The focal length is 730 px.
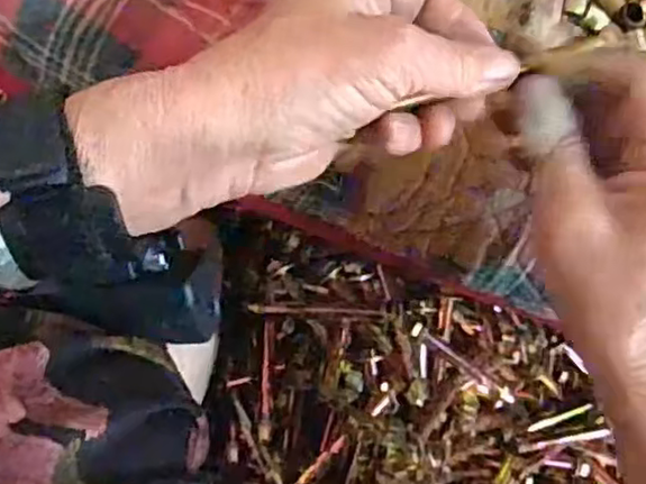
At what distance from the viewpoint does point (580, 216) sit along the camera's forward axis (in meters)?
0.249

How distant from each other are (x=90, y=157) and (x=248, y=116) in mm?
49

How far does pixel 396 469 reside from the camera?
1.698 feet

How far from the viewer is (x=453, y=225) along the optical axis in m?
0.358

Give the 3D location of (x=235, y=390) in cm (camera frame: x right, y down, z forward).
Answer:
(-6.0, 10.2, 53.8)

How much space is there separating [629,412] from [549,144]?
0.328ft

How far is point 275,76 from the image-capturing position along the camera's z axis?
23.1 cm

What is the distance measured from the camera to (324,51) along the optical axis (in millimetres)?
234

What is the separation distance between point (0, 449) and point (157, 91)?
11.9 cm

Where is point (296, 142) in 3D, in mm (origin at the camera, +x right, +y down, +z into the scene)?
(-9, -34, 241)

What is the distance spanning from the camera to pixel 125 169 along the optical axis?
227 millimetres

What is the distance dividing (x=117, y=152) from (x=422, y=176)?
165 mm

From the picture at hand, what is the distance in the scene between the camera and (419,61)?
24.5cm

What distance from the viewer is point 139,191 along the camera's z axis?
0.766ft

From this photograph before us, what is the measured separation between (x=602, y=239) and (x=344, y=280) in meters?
0.303

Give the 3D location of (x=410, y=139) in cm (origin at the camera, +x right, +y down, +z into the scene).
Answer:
(3.2, -3.8, 26.4)

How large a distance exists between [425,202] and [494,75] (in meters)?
0.096

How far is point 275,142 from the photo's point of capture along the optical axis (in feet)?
0.784
